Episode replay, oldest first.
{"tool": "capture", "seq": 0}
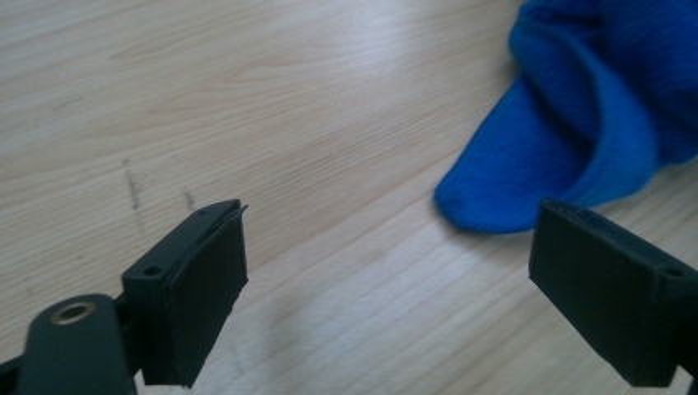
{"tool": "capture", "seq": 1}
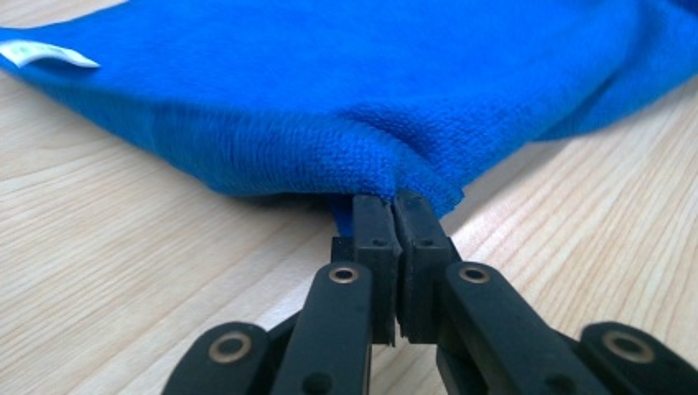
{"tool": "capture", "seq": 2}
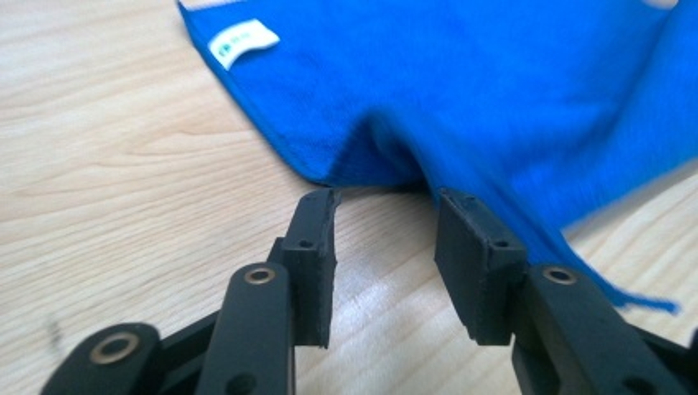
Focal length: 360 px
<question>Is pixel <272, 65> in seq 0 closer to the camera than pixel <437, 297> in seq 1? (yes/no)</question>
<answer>No</answer>
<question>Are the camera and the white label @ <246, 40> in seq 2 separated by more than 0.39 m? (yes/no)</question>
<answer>No</answer>
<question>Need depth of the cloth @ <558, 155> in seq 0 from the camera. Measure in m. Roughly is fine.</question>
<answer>0.15 m</answer>
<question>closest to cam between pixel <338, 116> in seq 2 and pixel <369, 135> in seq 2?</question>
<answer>Pixel <369, 135> in seq 2</answer>
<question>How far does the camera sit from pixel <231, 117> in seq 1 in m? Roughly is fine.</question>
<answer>0.11 m</answer>
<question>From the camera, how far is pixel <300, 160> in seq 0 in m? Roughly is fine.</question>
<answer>0.16 m</answer>
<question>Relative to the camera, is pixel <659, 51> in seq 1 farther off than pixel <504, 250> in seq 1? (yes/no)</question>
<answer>Yes</answer>
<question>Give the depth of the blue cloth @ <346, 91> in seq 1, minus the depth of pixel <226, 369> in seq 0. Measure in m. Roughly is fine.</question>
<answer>0.06 m</answer>
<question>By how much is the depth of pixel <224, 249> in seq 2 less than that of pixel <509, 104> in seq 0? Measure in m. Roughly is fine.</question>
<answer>0.04 m</answer>
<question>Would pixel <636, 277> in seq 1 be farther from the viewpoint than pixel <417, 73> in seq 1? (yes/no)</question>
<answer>No</answer>
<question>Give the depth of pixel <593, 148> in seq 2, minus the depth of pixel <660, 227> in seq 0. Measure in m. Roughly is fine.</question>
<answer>0.03 m</answer>
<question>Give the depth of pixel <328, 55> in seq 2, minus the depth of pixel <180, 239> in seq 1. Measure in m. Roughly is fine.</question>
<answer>0.06 m</answer>
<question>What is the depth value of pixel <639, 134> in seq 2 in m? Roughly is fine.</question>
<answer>0.17 m</answer>
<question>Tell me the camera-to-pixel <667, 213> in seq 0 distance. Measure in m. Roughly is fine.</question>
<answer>0.14 m</answer>
